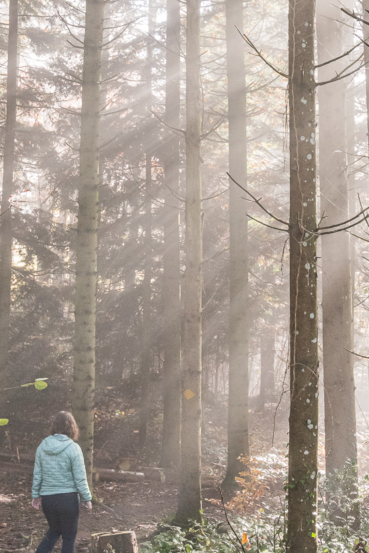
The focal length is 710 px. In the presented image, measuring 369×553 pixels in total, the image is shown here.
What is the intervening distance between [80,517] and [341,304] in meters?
5.24

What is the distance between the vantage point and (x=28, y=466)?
47.5 feet

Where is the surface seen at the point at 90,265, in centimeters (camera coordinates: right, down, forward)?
(-130, -19, 1009)

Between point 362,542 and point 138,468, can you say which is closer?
point 362,542

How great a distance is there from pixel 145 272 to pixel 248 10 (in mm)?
6845

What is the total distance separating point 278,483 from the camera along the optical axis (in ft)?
42.5

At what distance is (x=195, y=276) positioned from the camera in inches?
419

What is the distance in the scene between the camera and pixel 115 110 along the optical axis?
16.3 meters

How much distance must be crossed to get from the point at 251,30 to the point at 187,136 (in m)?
7.66

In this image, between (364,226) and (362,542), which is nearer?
(362,542)

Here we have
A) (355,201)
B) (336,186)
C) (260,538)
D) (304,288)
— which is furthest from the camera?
(355,201)

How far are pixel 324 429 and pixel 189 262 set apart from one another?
2.96m

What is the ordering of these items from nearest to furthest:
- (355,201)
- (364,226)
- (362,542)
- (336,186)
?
1. (362,542)
2. (336,186)
3. (364,226)
4. (355,201)

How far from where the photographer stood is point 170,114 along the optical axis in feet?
51.6

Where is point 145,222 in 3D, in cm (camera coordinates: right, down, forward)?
(-94, -136, 1722)

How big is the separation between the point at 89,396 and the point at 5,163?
7945 millimetres

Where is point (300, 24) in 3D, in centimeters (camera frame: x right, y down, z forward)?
(82, -178, 476)

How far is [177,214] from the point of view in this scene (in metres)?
15.8

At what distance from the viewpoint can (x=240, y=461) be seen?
11936mm

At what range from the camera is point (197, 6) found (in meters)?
10.3

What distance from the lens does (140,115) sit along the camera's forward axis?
17419 millimetres

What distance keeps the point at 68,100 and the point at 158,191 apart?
13.0 ft

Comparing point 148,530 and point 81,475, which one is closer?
point 81,475
